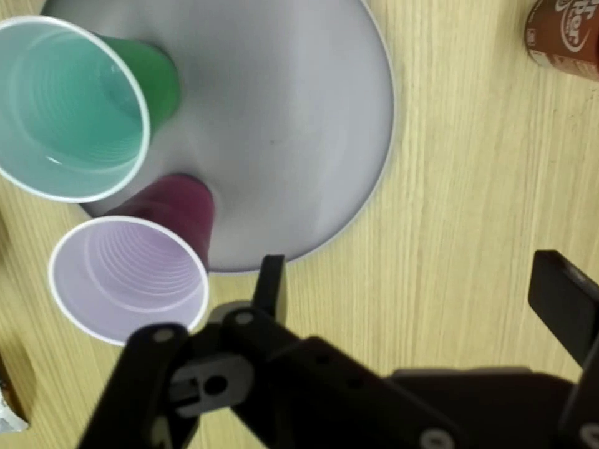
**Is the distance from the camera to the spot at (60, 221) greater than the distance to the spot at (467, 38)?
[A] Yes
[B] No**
A

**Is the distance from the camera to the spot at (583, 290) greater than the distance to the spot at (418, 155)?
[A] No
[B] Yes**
A

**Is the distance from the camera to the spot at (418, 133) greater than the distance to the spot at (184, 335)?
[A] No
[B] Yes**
B

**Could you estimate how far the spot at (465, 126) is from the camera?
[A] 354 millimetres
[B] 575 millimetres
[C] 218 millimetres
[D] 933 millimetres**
A

